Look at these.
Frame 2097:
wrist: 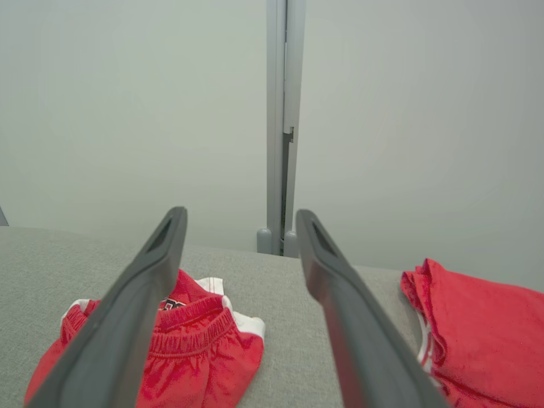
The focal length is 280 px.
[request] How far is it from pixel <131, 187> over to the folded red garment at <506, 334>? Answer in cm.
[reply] I get 78.5 centimetres.
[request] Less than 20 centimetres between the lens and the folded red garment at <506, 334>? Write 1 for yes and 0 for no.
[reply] 0
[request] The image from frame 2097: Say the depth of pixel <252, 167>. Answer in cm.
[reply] Approximately 65.2 centimetres.
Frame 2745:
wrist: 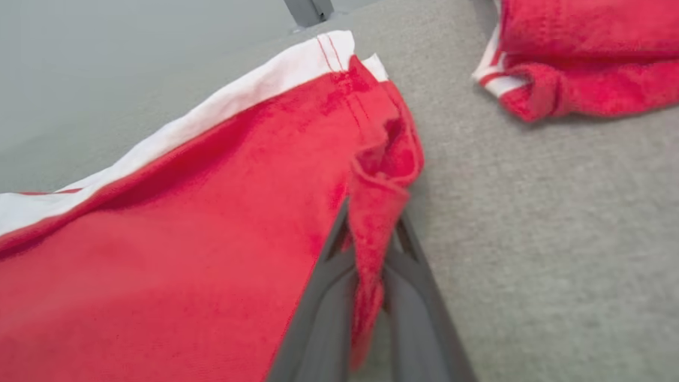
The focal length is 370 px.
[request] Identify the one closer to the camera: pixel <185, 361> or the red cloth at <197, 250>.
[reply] Should be pixel <185, 361>.
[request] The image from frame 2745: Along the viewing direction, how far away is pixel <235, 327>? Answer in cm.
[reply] About 11.6 centimetres.
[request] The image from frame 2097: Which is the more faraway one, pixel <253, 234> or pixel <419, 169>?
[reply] Pixel <253, 234> is the farther one.
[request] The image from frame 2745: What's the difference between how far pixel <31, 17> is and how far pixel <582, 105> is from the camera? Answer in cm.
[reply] 47.1 centimetres, approximately.
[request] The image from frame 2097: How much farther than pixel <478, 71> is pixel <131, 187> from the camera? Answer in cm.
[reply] That's about 23.3 centimetres.
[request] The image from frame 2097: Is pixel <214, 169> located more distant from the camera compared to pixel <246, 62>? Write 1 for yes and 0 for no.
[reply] 1
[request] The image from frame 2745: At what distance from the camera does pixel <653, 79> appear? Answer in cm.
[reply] 11.1 centimetres or so.
